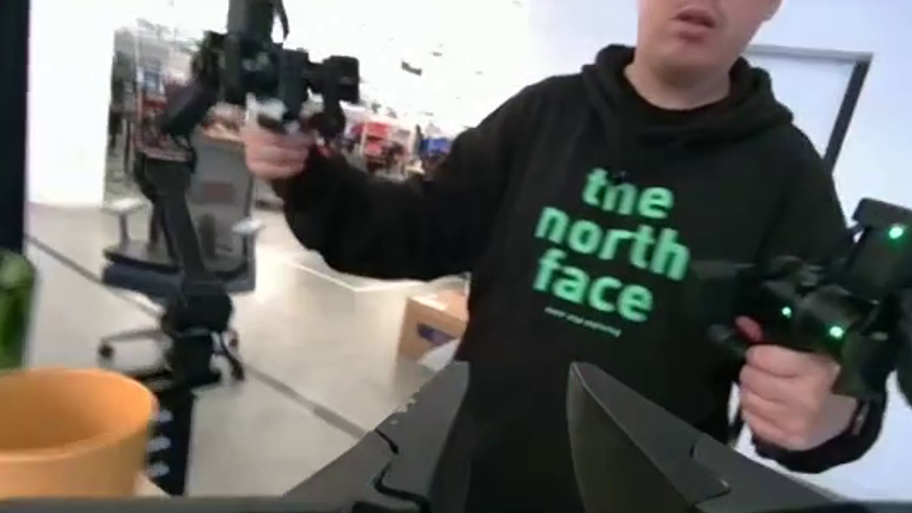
Along the approach direction, how far must the gripper still advance to reach the orange cup near 31,433?
Answer:
0.135 metres
Looking at the image, how far left or right of the fingertips is the orange cup near 31,433?
Answer:
Left: 0.234 metres
